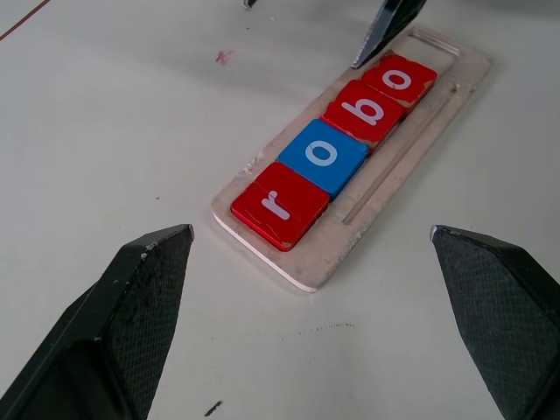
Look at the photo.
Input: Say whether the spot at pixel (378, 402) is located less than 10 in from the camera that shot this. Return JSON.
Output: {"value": true}
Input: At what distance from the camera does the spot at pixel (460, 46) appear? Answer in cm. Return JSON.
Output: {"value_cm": 20.2}
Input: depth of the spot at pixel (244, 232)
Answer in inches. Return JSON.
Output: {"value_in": 5.9}
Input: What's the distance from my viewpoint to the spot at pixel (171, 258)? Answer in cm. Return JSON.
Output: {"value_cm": 8.5}
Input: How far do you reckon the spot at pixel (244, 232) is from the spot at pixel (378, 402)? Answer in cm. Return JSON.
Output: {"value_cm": 8.5}
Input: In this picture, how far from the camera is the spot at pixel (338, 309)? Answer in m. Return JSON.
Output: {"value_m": 0.144}
